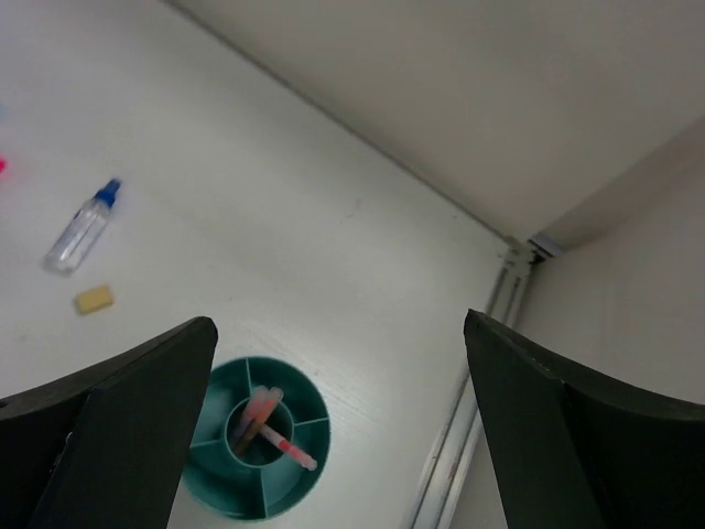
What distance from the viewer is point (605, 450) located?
66mm

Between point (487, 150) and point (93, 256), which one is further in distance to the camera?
point (487, 150)

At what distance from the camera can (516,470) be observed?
103mm

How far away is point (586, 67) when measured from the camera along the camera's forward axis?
0.534 metres

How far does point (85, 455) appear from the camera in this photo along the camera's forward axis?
0.078 metres

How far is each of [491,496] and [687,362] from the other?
27.2 centimetres

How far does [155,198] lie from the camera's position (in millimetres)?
576

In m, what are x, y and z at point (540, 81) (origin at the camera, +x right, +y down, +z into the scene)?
(0.245, -0.246, 0.571)

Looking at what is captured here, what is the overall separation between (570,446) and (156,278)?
0.536 m

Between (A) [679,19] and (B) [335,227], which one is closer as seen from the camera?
(A) [679,19]

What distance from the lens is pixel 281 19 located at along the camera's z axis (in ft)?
2.232

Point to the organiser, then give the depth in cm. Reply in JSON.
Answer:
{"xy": [209, 485], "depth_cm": 40.5}

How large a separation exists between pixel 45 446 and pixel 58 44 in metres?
0.765

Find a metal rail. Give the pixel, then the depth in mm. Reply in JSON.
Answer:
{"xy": [447, 459], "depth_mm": 571}

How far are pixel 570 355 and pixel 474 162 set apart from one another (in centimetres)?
32.9

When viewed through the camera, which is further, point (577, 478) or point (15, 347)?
point (15, 347)

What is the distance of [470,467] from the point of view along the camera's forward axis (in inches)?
22.84

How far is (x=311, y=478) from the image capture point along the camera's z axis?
417 millimetres

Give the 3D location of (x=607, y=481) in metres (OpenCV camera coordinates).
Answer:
(0.039, 0.033, 0.066)
